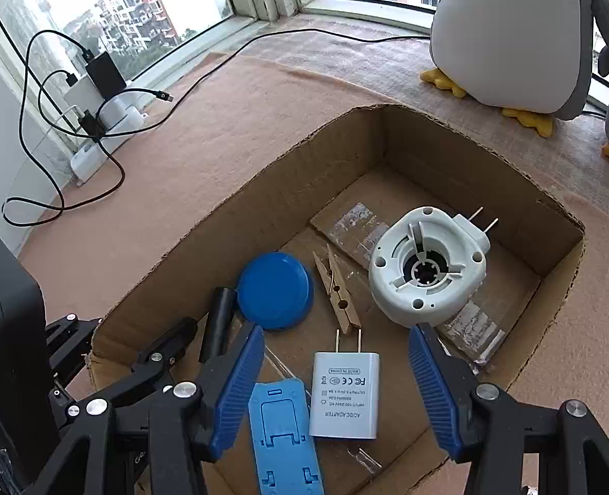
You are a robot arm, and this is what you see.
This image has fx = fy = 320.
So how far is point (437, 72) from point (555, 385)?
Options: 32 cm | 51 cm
32 cm
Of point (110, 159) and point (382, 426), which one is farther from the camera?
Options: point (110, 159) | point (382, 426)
point (110, 159)
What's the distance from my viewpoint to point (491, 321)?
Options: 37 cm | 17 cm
17 cm
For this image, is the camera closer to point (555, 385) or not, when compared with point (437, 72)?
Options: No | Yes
Yes
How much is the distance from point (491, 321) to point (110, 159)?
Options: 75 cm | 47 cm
47 cm
